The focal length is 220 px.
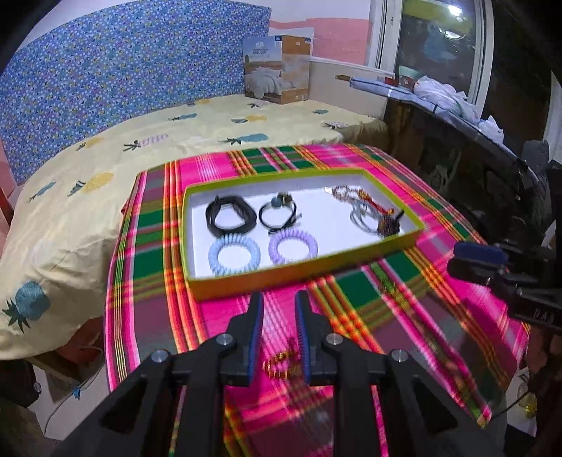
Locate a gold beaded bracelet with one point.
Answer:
(281, 364)

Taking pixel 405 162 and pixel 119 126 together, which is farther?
pixel 405 162

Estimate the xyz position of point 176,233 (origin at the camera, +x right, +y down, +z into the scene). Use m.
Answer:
(-0.121, -0.009, 0.238)

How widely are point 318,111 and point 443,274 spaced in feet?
4.177

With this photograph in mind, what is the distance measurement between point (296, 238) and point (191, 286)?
127mm

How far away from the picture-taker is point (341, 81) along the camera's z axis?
3.702 feet

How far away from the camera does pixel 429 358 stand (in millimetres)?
146

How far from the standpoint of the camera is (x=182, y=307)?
174 millimetres

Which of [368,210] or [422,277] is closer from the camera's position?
[422,277]

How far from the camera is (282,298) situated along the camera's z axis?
191 mm

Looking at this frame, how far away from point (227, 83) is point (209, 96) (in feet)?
0.587

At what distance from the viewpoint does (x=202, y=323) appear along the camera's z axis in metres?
0.167

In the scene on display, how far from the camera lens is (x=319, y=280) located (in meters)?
0.209

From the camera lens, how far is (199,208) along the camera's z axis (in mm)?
272

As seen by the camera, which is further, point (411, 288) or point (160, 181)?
point (160, 181)

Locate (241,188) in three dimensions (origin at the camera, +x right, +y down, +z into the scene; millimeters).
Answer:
(-49, -72, 284)

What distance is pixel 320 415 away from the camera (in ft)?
0.391

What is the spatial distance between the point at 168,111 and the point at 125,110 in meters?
0.280
